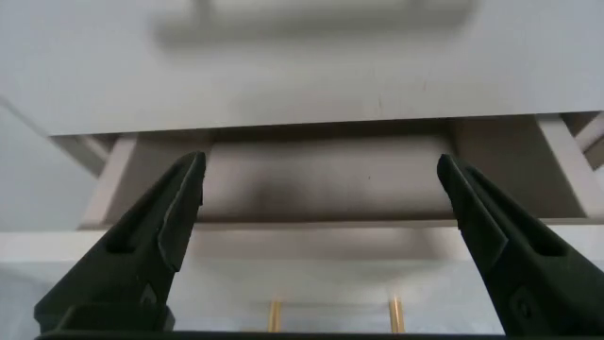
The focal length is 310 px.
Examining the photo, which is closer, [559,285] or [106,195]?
[559,285]

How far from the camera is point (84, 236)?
0.687 ft

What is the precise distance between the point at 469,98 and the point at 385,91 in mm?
46

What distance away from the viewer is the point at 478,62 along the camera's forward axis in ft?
0.475

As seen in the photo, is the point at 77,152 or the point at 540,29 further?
the point at 77,152

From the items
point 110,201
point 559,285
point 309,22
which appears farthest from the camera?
point 110,201

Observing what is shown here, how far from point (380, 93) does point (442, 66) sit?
3.1 centimetres

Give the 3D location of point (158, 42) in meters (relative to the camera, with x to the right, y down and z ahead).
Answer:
(-0.064, -0.057, 0.138)

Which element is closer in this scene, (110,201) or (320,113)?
(320,113)

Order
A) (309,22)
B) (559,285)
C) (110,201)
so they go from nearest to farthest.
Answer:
(559,285) < (309,22) < (110,201)

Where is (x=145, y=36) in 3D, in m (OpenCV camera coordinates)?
(-0.068, -0.058, 0.135)

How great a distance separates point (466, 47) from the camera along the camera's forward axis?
138 mm

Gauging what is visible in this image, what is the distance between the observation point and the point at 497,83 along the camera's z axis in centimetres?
15.5

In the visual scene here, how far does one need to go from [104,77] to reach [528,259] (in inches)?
7.45

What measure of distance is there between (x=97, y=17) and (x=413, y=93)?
0.491 ft

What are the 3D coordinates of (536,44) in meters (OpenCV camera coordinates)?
(0.106, -0.056, 0.137)

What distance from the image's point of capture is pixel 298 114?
175mm

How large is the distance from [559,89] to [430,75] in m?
0.070

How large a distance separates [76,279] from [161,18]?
10.5 centimetres

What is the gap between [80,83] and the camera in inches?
6.22

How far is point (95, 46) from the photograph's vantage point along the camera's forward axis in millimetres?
140

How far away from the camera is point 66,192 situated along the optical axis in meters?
0.273

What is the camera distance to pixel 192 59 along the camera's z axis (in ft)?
0.475
